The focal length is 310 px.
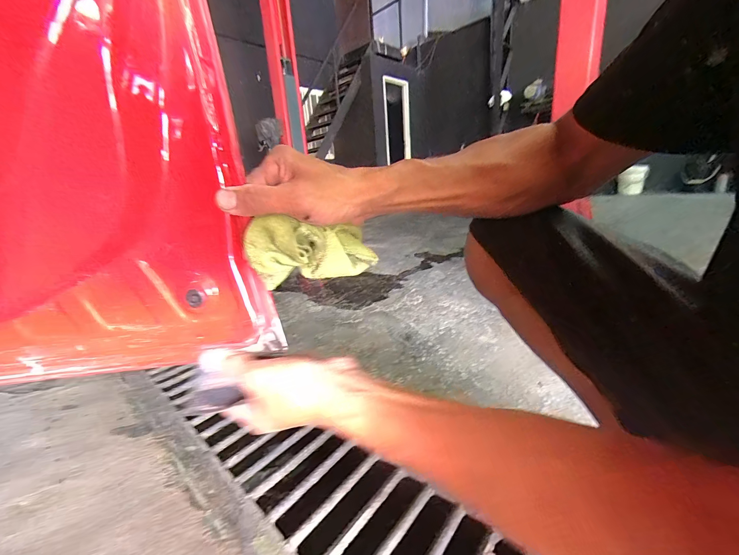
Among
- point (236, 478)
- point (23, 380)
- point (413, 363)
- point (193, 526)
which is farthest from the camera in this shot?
point (413, 363)

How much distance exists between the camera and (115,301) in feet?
0.973

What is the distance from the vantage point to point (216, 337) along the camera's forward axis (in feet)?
0.976

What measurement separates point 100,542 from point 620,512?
0.655m

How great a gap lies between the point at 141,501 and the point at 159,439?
0.548ft

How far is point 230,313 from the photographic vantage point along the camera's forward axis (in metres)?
0.295

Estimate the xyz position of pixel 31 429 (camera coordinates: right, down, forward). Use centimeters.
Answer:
(-74.0, 33.2, 68.1)

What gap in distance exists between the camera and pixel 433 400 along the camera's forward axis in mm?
240

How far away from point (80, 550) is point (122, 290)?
44.4cm

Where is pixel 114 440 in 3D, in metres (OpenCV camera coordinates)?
(-0.543, 0.347, 0.665)

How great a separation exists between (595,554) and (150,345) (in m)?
0.367

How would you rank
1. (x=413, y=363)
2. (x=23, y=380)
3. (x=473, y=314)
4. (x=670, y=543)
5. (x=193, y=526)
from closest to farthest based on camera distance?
(x=670, y=543) < (x=23, y=380) < (x=193, y=526) < (x=413, y=363) < (x=473, y=314)

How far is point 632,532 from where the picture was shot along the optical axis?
15.8cm

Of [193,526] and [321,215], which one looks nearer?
[321,215]

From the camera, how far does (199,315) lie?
0.971ft

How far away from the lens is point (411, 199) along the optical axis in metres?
0.311

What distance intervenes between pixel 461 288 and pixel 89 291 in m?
1.302

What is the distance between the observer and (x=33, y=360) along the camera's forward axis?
310mm

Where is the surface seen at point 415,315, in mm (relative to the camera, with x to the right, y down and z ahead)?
(174, 141, 1170)

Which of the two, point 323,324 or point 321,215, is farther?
point 323,324

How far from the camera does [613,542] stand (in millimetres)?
159

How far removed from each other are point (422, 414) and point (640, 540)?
127 millimetres

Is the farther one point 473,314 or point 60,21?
point 473,314
